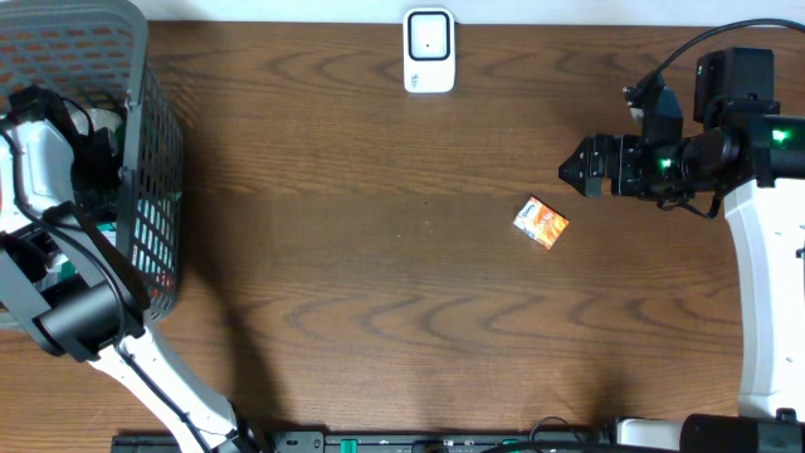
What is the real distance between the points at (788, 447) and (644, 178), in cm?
29.8
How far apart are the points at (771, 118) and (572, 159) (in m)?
0.233
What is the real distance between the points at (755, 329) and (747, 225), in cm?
8.0
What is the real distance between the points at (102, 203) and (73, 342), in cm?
33.2
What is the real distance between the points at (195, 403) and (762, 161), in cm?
59.2
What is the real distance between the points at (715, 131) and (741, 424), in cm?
23.0
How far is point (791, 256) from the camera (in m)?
0.423
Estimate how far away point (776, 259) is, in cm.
42.5
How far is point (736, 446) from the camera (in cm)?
41.4
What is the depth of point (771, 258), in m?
0.428
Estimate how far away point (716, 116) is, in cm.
53.7
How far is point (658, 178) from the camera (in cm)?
59.0
